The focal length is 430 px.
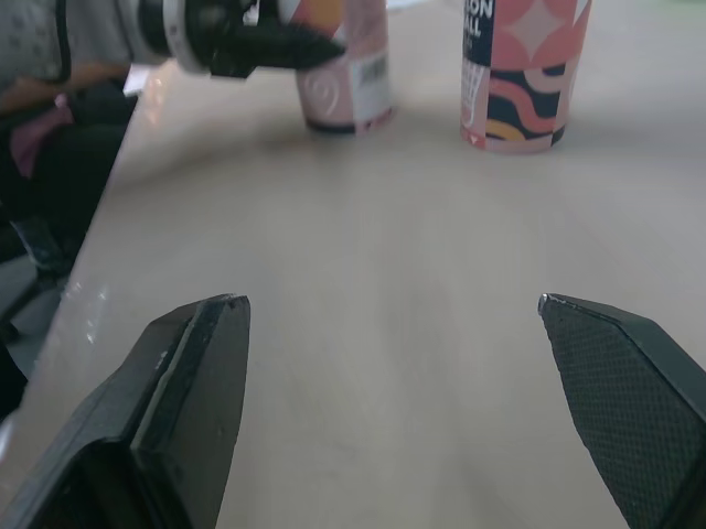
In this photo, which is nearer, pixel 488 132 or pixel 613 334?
pixel 613 334

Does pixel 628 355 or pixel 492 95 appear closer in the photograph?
pixel 628 355

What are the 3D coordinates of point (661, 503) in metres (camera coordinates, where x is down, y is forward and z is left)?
(0.035, 0.063, -0.046)

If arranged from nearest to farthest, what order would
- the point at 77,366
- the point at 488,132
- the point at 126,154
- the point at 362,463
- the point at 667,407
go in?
1. the point at 667,407
2. the point at 362,463
3. the point at 77,366
4. the point at 488,132
5. the point at 126,154

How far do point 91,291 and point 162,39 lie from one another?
16.2cm

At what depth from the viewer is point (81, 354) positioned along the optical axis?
20.4cm

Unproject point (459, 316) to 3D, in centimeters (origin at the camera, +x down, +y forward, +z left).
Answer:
(2.1, 18.2, -4.5)

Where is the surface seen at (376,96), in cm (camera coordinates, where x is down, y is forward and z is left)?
(-12.2, 30.8, -1.7)

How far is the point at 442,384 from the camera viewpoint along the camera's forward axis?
15.9 centimetres

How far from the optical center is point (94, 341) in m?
0.208

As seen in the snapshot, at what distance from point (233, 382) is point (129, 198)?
0.865 feet

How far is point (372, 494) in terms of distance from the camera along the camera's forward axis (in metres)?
0.135

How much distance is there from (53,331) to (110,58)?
0.183 metres

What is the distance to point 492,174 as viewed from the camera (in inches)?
10.05

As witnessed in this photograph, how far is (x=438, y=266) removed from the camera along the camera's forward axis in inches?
8.11

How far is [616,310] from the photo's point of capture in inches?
3.20

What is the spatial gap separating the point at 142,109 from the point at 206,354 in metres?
0.434

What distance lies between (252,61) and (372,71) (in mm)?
80

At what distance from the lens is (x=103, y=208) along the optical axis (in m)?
0.296

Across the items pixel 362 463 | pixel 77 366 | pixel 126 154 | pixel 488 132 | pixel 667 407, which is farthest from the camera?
pixel 126 154

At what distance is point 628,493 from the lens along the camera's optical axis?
71 mm

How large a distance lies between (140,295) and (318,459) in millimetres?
139
